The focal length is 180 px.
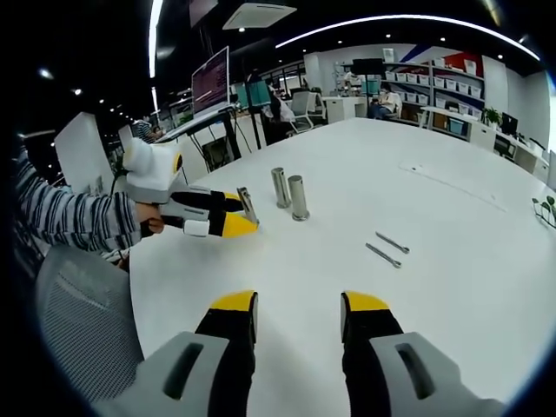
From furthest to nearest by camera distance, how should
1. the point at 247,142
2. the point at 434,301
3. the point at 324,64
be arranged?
the point at 324,64 → the point at 247,142 → the point at 434,301

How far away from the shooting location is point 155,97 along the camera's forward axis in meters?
3.328

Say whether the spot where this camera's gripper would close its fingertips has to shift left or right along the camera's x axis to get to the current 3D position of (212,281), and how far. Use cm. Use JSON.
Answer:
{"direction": "left", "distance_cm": 9.9}

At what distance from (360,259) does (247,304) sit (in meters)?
0.153

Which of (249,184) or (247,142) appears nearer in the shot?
(249,184)

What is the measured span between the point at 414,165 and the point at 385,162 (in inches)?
3.15

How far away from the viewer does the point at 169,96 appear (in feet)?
11.942

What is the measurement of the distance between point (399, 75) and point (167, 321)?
5.847 meters

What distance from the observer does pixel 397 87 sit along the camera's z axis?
349.8cm

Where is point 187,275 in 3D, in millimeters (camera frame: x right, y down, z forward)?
(-139, 87, 213)

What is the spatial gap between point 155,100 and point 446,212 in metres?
5.943

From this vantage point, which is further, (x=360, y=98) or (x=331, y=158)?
(x=360, y=98)

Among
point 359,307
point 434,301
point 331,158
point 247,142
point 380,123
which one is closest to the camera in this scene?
point 359,307

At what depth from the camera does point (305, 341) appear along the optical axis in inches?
5.25

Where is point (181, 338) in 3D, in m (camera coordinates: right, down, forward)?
(-0.044, 0.051, 0.052)

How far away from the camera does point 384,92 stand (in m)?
3.101

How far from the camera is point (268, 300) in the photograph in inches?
6.90

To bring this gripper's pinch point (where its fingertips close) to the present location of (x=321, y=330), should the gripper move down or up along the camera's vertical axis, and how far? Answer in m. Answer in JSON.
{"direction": "down", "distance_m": 0.045}

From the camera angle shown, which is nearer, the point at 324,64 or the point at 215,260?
the point at 215,260

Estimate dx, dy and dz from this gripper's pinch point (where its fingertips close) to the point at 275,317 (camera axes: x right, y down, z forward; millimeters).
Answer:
(-17, 40, 32)

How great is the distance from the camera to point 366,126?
725 mm

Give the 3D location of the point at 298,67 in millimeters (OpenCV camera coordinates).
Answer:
(312, -4833, 4718)

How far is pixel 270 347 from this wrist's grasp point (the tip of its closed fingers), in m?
0.064

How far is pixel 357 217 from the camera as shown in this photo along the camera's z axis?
0.255 m

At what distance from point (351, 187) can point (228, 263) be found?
245 millimetres

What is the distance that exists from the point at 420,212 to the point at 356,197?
113mm

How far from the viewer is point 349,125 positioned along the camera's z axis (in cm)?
76.1
